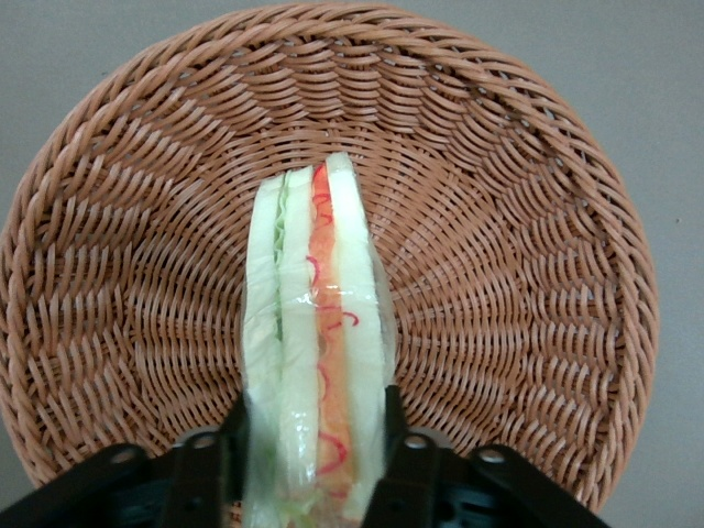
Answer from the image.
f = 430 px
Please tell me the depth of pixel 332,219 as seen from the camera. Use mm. 160
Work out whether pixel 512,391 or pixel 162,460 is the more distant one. pixel 512,391
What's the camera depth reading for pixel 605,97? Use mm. 230
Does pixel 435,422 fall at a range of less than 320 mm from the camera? yes
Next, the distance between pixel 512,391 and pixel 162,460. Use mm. 183
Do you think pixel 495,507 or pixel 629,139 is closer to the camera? pixel 495,507
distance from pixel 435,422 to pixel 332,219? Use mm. 140
